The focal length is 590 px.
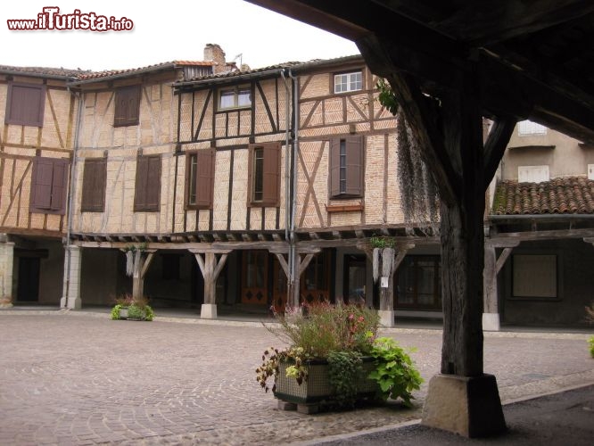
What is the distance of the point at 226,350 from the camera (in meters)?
10.9

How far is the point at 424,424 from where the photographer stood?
5008 mm

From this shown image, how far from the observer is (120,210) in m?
19.4

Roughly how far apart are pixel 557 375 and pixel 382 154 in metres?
8.58

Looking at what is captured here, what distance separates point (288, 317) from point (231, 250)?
11.6 metres

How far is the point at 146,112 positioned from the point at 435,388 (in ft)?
54.0

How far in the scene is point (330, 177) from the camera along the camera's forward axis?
1633cm

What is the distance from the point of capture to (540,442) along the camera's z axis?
4594mm

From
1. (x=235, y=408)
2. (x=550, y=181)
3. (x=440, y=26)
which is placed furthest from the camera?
(x=550, y=181)

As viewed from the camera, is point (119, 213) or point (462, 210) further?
point (119, 213)

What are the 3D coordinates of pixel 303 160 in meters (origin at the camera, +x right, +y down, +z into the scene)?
(0.19, -1.78, 16.78)

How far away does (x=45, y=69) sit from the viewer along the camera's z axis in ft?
68.5

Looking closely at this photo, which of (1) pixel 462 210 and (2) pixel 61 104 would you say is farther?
(2) pixel 61 104

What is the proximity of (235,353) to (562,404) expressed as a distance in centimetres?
571

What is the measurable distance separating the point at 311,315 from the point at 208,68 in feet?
49.4

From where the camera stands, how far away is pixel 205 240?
716 inches

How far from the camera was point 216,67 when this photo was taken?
2012cm

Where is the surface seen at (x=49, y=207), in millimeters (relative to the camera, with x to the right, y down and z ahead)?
(-8248, -520, 19797)

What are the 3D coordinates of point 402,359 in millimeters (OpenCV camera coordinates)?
(1098, 1413, 6172)

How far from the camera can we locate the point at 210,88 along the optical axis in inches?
717

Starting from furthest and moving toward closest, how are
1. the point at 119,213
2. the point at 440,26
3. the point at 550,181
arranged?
the point at 119,213, the point at 550,181, the point at 440,26

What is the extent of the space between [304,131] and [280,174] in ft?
4.57

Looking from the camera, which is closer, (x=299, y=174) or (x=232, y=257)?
(x=299, y=174)
